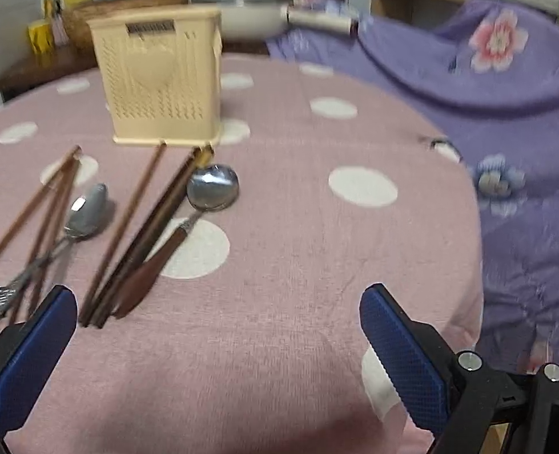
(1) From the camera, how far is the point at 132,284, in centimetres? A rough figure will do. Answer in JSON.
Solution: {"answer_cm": 23}
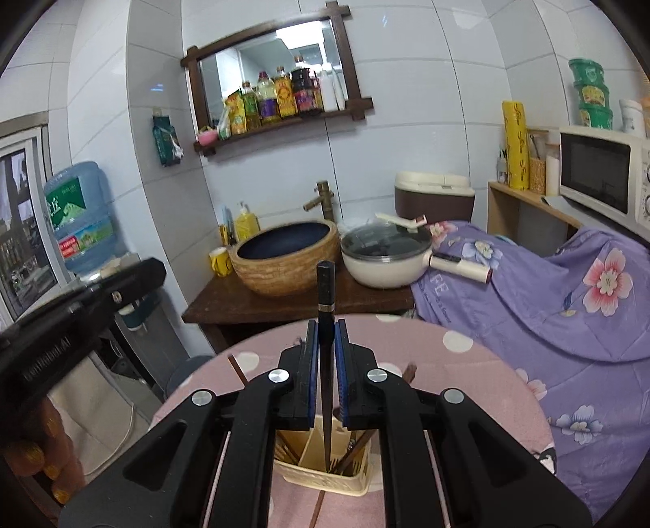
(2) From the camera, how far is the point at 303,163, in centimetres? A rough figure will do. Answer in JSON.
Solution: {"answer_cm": 98}
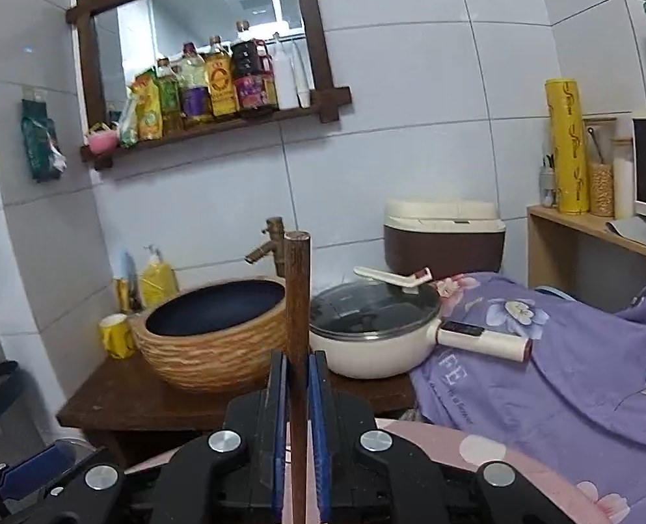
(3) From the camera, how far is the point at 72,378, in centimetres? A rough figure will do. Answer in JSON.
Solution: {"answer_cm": 83}
